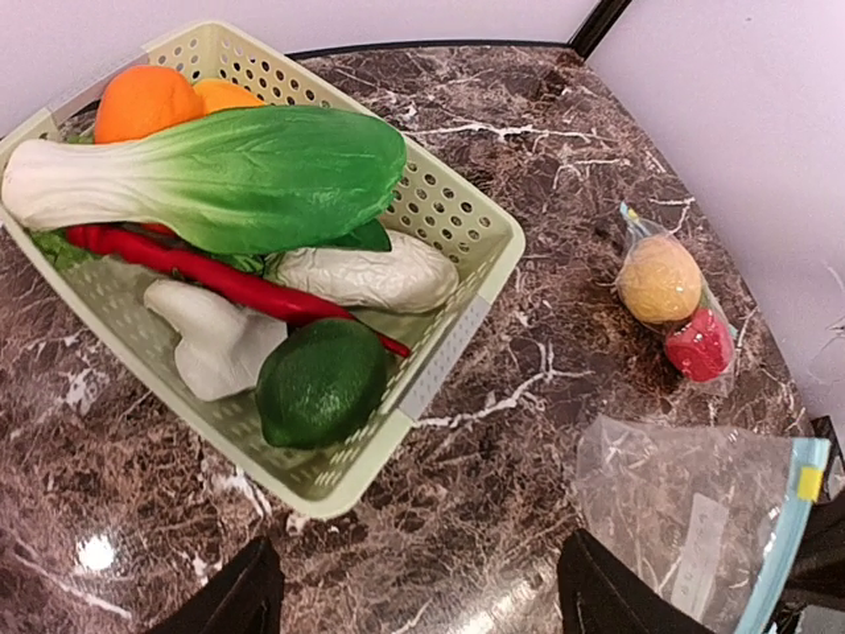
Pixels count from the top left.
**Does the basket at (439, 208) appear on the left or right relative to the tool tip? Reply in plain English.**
Measured against the claw, the basket at (439, 208) lies right.

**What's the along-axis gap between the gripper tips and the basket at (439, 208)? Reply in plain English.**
Along the gripper's pointing direction, the basket at (439, 208) lies ahead of the fingertips by 0.240 m.

